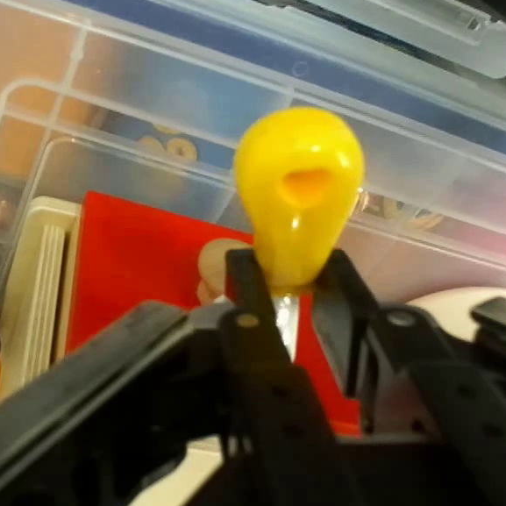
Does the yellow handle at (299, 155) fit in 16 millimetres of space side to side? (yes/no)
no
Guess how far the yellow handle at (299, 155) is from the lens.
The distance from the camera to the yellow handle at (299, 155) is 14.2 centimetres.
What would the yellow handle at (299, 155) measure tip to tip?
Physically, the yellow handle at (299, 155) is about 3.9 centimetres in length.
